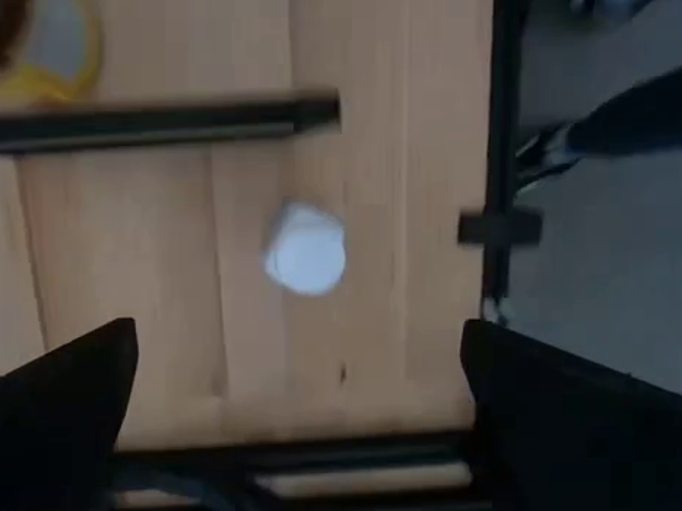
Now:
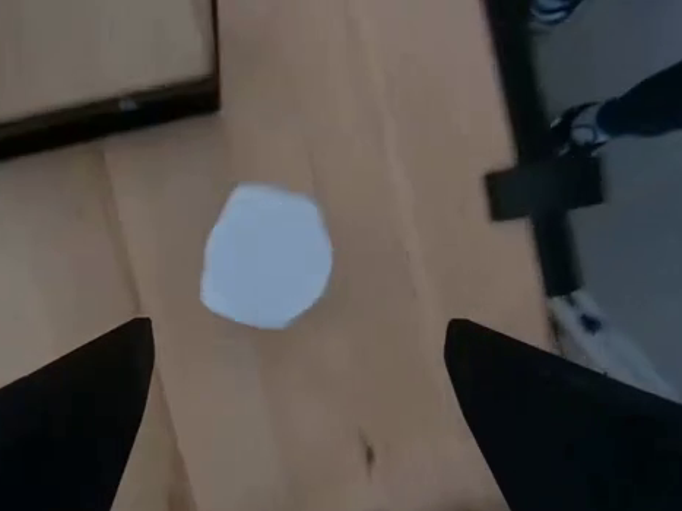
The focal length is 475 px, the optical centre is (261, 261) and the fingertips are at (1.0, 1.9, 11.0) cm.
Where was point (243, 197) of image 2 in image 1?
[299, 220]
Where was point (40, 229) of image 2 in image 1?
[162, 203]
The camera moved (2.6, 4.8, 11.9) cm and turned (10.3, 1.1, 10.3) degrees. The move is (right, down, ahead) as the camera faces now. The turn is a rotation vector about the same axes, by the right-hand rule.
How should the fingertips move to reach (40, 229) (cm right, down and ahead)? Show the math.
Same point in image 1: (162, 203)
Lens distortion: small
Corrected for the turn = (162, 203) rotated by (-10.3, -1.1, -10.3) degrees = (152, 308)
Disparity in x = 152 - 40 = 112 px
Pixels from centre = 152 - 261 = -109 px
Depth = (focal length · move right - pixels from centre · move ahead) / disparity = (475 · 2.6 - (-109) · 11.9) / 112 = (1235 - (-1297.1)) / 112 = 2532.1 / 112 = 22.6 cm
Right of the camera = (x - centre x) · depth / focal length = (40 - 261) · 22.6 / 475 = -10.5 cm
Down from the camera = (y - centre y) · depth / focal length = (229 - 261) · 22.6 / 475 = -1.5 cm
Offset = (right, down, depth) - fingertips = (-10.5, -1.5, 22.6) - (1.0, 1.9, 11.0) = (-11.5, -3.4, 11.6) cm
If I closed now, would that point be between the fingertips? no
